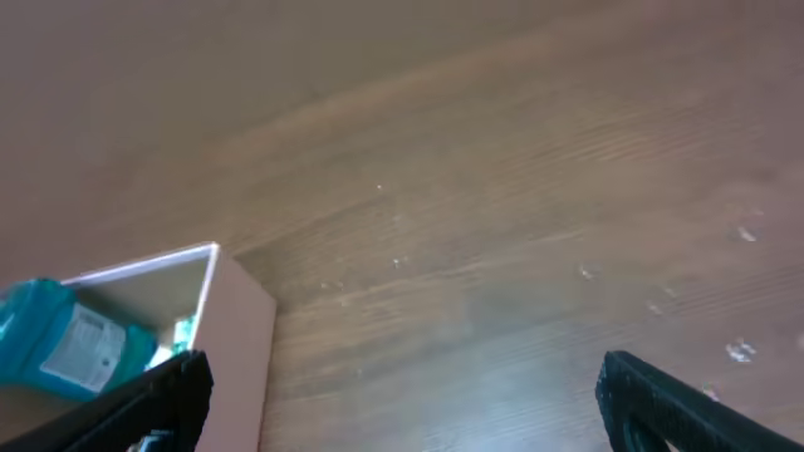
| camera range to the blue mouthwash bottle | 329mm |
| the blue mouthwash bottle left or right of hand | Left |
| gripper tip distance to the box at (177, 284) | 341mm |
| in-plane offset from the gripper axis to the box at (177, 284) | 203mm to the left; 132mm down |
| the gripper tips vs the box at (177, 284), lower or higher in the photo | Lower |
